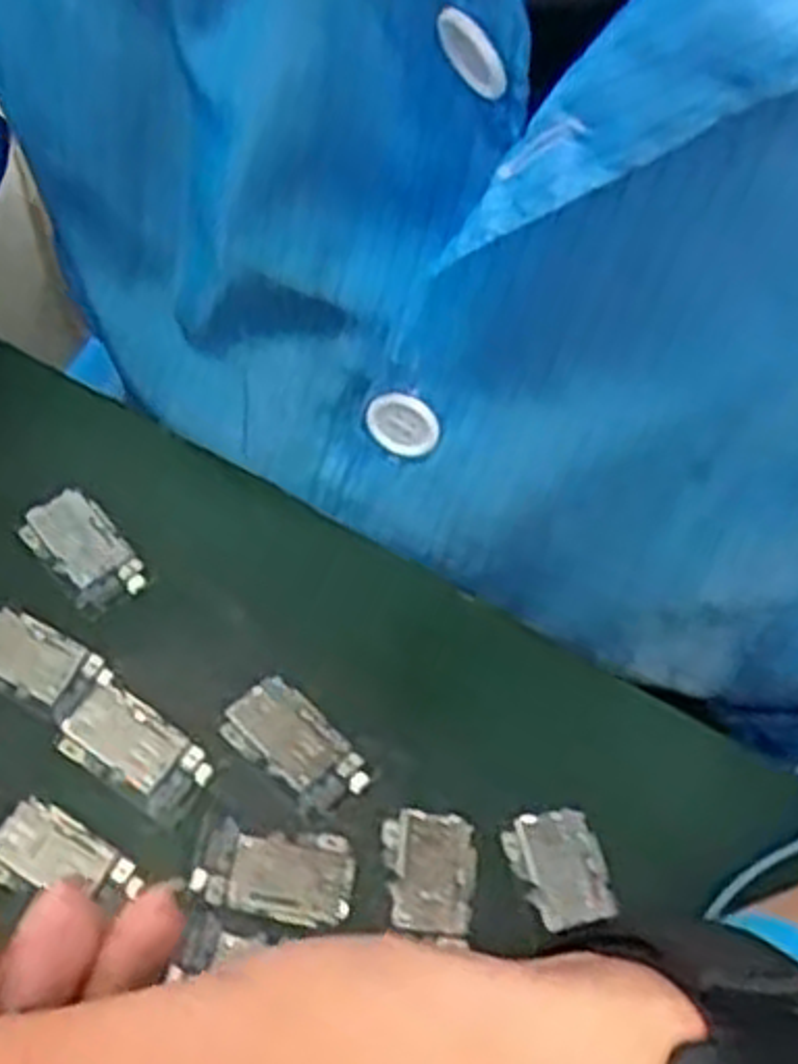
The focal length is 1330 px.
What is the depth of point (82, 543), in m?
0.365
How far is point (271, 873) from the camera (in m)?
0.321
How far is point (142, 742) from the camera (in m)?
0.336
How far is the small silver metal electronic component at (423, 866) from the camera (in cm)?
32.2
